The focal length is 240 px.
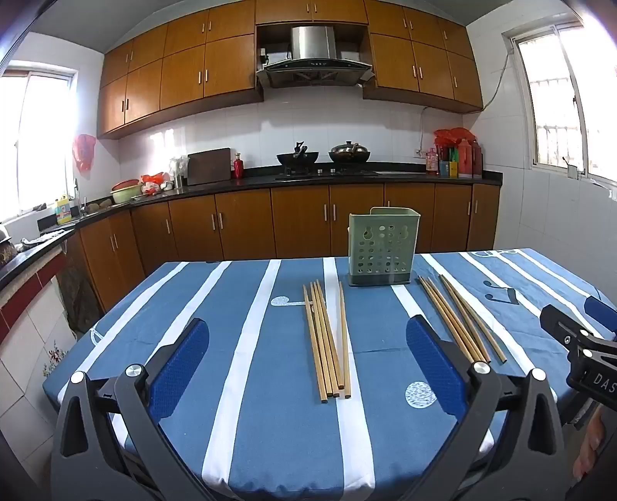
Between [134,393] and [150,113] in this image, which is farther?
[150,113]

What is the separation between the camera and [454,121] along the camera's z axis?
1814mm

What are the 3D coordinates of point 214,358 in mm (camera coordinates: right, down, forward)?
(-124, 144, 276)

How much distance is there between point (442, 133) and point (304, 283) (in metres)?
2.155

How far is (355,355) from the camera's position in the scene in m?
0.281

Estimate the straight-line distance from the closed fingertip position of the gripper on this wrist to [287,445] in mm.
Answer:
152

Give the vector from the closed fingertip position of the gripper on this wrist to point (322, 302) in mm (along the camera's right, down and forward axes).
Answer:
(25, 54, 267)

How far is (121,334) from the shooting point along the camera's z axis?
0.296 metres

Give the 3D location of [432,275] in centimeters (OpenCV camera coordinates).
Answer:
(27.3, 5.5, 46.8)

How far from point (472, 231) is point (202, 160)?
236.3 cm

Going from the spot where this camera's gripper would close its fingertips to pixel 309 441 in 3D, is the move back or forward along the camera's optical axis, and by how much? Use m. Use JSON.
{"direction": "forward", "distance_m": 0.039}

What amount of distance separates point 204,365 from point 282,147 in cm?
192.0

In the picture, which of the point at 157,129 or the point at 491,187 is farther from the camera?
the point at 157,129

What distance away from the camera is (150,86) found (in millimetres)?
1274

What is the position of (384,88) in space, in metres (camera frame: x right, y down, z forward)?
(0.585, -1.234, 1.441)

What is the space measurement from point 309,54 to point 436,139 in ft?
4.435

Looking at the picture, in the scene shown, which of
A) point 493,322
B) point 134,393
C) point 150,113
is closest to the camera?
point 134,393

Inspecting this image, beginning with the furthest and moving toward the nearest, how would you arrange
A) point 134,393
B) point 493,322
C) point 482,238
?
point 482,238 → point 493,322 → point 134,393

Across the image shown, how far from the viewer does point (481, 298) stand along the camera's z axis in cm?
36.0

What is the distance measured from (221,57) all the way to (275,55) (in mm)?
542

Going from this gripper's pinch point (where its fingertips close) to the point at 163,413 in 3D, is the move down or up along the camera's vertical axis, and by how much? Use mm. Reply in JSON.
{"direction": "down", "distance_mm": 23}

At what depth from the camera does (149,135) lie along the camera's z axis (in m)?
1.743

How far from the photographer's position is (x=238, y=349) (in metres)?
0.296

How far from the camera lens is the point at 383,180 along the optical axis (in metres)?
1.474

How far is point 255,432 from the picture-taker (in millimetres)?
178

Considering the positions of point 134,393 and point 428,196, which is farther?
point 428,196

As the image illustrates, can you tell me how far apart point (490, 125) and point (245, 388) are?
96.36 inches
